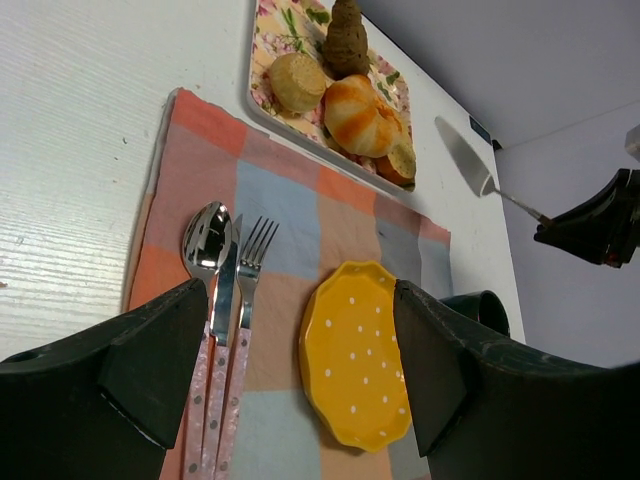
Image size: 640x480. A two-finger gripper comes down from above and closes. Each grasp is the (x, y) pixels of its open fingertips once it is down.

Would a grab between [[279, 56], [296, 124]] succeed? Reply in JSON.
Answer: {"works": true}

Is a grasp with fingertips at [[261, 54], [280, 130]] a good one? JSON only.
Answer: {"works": false, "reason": "slips"}

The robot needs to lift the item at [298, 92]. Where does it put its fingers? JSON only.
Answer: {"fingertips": [[264, 56], [312, 122]]}

